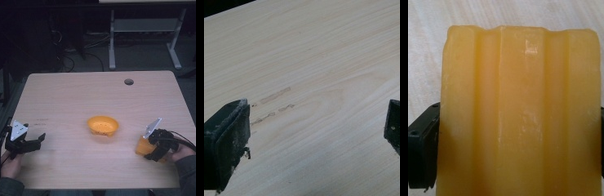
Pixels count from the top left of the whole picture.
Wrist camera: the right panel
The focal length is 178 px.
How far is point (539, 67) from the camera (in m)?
0.07
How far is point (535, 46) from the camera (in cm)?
7.4
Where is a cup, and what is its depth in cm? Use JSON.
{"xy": [519, 118], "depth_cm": 7.2}
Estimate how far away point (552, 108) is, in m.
0.07
